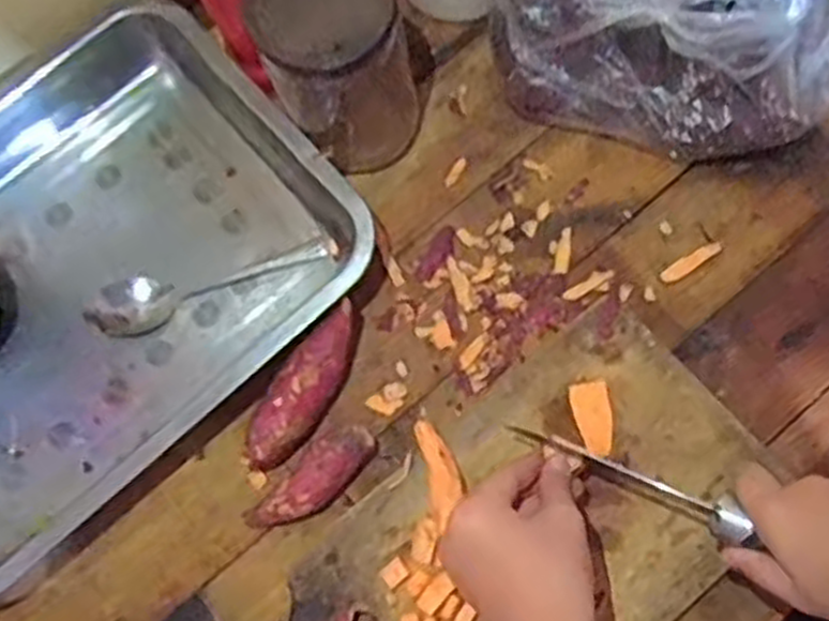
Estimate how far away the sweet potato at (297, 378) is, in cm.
52.0
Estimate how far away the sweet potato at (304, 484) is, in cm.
51.5
